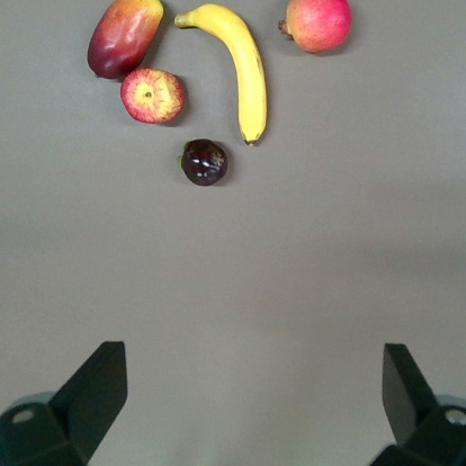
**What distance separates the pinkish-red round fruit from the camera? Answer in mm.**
It's about 501 mm away.

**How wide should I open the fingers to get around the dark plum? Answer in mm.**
I'd say 61 mm.

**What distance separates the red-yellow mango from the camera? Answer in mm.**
About 532 mm from the camera.

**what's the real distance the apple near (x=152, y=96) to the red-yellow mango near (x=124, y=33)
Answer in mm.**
The distance is about 85 mm.

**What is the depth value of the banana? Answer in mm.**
Approximately 543 mm.

